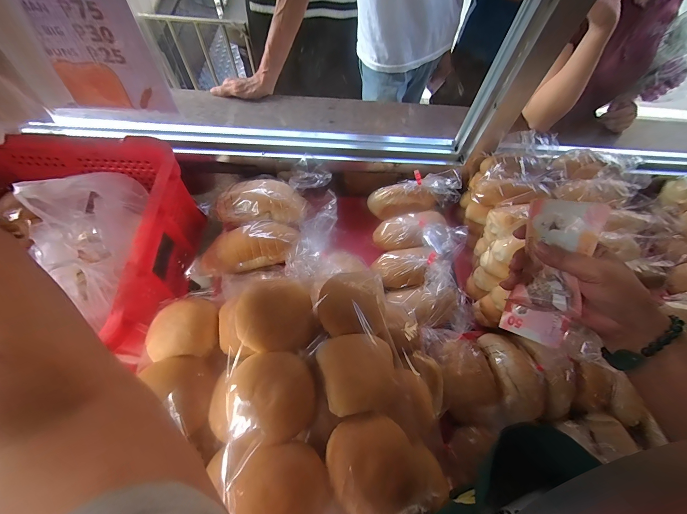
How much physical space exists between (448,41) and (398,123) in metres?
0.607

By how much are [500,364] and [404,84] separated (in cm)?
94.3

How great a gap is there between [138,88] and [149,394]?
0.503 m

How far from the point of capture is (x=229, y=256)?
48.2 centimetres

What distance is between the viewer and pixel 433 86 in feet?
3.921

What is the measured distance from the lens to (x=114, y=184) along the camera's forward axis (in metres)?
0.502

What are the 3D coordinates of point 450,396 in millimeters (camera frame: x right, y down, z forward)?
(164, 215, 469)

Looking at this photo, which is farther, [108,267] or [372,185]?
[372,185]

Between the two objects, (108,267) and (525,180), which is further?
(525,180)

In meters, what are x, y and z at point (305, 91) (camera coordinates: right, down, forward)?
(-0.170, -0.749, 1.375)

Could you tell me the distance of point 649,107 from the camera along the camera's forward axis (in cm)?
76.9

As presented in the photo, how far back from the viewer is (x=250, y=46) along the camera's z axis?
1.282 meters

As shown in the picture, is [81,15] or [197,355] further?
[81,15]

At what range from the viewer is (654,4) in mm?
650

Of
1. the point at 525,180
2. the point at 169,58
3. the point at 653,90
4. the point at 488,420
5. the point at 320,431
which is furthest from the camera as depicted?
the point at 169,58

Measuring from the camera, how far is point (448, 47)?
109.6 centimetres

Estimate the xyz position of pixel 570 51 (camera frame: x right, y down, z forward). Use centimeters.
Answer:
(47.7, -43.2, 63.8)

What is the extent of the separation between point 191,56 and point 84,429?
218.0cm

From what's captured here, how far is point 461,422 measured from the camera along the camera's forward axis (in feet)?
1.503

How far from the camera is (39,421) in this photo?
0.550 ft

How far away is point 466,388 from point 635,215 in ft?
1.344

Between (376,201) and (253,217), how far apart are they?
0.237 m

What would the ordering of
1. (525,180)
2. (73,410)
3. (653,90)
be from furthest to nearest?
(653,90) → (525,180) → (73,410)
